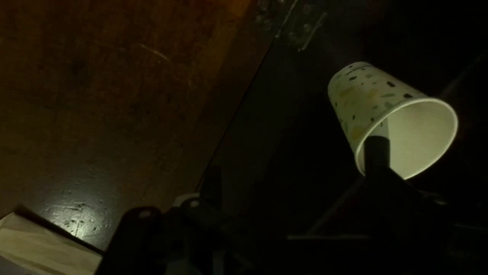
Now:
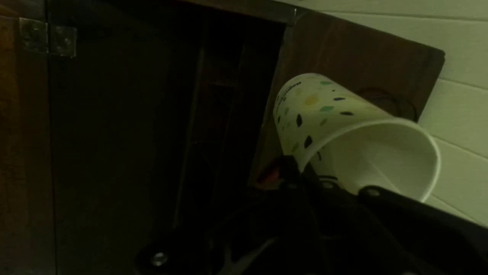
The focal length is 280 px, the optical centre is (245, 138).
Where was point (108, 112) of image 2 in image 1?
[296, 127]
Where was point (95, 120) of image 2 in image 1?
[278, 132]
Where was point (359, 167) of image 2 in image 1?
moved
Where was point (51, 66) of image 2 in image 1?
[269, 55]
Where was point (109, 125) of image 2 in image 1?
[289, 141]
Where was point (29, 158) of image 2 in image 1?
[188, 152]
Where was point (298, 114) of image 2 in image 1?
moved
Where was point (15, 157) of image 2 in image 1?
[175, 147]
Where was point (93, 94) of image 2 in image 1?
[294, 102]
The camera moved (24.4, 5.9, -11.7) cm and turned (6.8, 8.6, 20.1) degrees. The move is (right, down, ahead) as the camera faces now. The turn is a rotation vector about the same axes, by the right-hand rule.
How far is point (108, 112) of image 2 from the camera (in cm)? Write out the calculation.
In image 1: (296, 127)
Lens distortion: small
Without the rotation = (296, 127) rotated by (-6.8, -8.6, -20.1) degrees = (253, 150)
Disparity in x = 253 - 108 = 145 px
Pixels from centre = 253 - 245 = 8 px
Depth = (focal length × move right - pixels from centre × move ahead) / disparity = (280 × 24.4 - 8 × (-11.7)) / 145 = (6832 - (-93.6)) / 145 = 6925.6 / 145 = 47.8 cm
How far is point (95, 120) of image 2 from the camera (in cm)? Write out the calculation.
In image 1: (278, 132)
Lens distortion: small
Without the rotation = (278, 132) rotated by (-6.8, -8.6, -20.1) degrees = (238, 161)
Disparity in x = 238 - 95 = 143 px
Pixels from centre = 238 - 245 = -7 px
Depth = (focal length × move right - pixels from centre × move ahead) / disparity = (280 × 24.4 - (-7) × (-11.7)) / 143 = (6832 - 81.9) / 143 = 6750.1 / 143 = 47.2 cm
